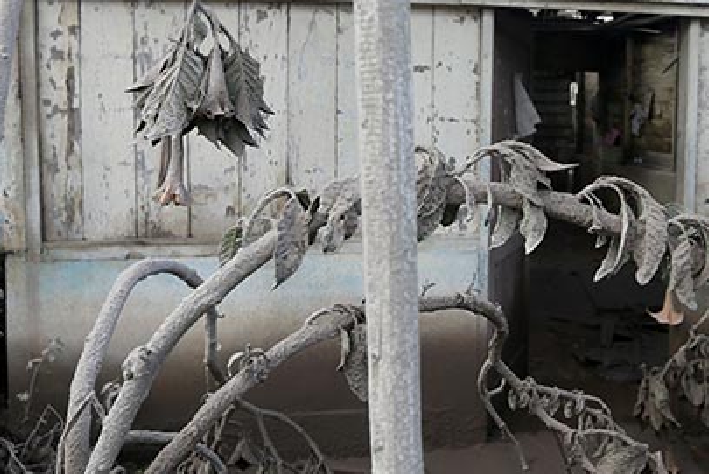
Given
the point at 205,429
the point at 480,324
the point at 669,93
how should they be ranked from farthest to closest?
the point at 669,93 > the point at 480,324 > the point at 205,429

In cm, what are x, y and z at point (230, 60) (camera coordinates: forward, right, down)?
(201, -27, -38)

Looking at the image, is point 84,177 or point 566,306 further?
point 566,306

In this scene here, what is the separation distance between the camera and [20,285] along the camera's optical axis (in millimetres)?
4159

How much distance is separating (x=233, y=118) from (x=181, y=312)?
0.49 metres

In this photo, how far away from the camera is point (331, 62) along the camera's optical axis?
438 cm

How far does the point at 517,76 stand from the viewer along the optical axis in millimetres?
5724

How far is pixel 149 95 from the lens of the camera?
199 centimetres

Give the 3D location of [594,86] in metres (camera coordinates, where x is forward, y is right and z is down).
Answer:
(9.97, 2.58, -1.62)

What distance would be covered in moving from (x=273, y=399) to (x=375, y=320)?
3.51 meters

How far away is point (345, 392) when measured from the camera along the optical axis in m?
4.40

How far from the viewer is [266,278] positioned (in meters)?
4.35

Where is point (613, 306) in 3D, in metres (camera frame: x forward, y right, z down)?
(7.56, 2.13, 0.58)

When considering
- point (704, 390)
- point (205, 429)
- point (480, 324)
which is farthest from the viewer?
point (480, 324)

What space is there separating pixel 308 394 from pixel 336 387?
0.14 meters

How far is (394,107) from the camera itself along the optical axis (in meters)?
0.93

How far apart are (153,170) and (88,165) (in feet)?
0.93

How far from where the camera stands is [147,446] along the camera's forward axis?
13.8 feet

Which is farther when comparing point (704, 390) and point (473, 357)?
point (473, 357)

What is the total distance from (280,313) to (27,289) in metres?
1.12

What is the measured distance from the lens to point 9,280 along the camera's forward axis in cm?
414

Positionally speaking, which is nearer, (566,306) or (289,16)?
(289,16)

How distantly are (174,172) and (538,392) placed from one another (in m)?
1.17
